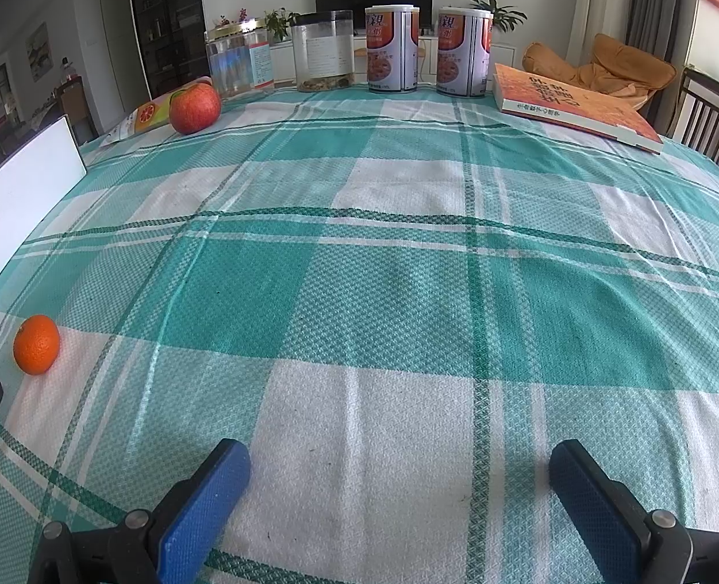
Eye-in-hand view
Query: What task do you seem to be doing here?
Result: Your gripper is open and empty over the table, perhaps about to pick something up, but the exact task isn't clear.
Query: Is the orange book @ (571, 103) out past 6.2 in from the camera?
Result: Yep
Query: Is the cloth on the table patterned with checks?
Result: Yes, the tablecloth has a checked pattern.
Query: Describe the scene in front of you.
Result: A table covered with a teal and white checked cloth stretches out in front of your open gripper. A small orange fruit sits on the left, and a red apple, clear containers, two printed cans and a book are toward the far edge. Behind the table is a room with plants and furniture.
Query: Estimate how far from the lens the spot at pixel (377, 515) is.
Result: 4 in or so.
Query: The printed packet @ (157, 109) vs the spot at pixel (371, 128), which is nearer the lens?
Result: Closer: the spot at pixel (371, 128)
